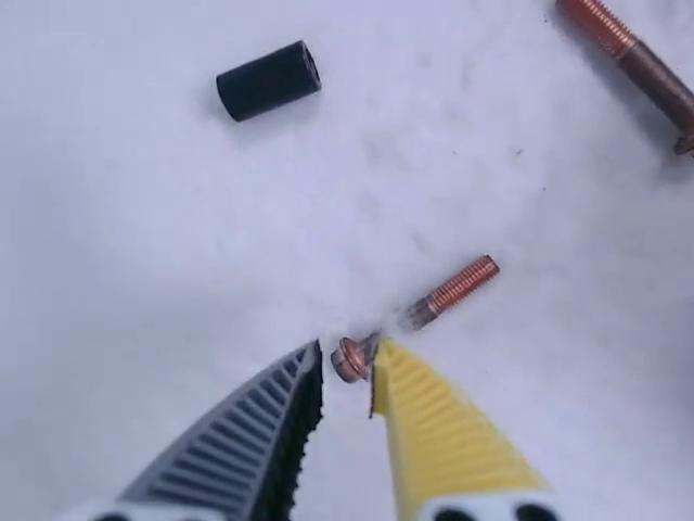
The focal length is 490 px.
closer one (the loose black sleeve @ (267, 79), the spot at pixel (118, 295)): The loose black sleeve @ (267, 79).
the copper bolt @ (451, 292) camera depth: 7.1 inches.
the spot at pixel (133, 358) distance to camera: 8.3 inches.
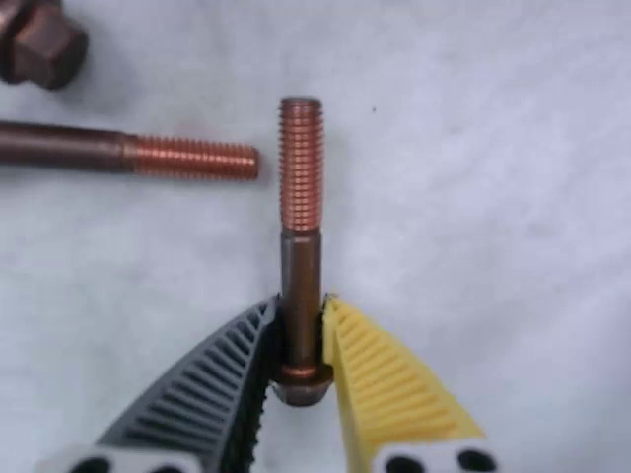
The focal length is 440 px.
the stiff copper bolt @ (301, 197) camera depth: 4.0 inches.
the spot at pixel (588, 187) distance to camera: 5.2 inches.
